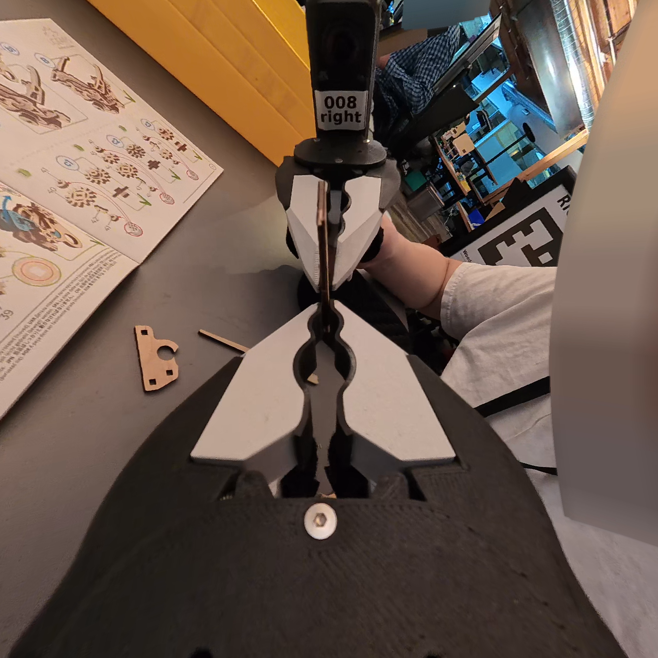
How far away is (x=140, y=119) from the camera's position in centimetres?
22.4

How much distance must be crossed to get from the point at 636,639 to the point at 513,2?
720.0cm

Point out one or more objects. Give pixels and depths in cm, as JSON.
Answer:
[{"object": "instruction booklet", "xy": [89, 159], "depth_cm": 17.7}, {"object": "flat wooden bracket", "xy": [155, 358], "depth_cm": 15.5}, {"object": "thin wooden plate", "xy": [323, 220], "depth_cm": 11.5}, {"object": "yellow bin", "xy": [231, 63], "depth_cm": 26.8}, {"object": "thin stick", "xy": [222, 340], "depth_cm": 19.0}]

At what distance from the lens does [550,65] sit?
15.283 feet

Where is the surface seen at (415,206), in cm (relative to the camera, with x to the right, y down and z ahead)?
(128.7, -181.7, 410.5)

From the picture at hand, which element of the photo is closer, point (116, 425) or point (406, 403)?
point (406, 403)

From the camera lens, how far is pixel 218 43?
25.5 centimetres

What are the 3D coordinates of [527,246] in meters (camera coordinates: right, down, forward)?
(0.452, -0.187, 0.629)

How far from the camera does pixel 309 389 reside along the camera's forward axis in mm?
232

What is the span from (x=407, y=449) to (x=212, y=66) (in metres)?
0.38

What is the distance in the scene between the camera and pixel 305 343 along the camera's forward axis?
0.10m

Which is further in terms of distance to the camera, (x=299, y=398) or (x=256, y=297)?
(x=256, y=297)

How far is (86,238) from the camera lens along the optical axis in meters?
0.15

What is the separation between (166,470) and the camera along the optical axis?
6.2 centimetres

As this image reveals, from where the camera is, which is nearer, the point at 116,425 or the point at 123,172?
the point at 116,425

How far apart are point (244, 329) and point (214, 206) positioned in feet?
0.39

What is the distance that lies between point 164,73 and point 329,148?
0.664ft

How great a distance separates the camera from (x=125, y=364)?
146 mm
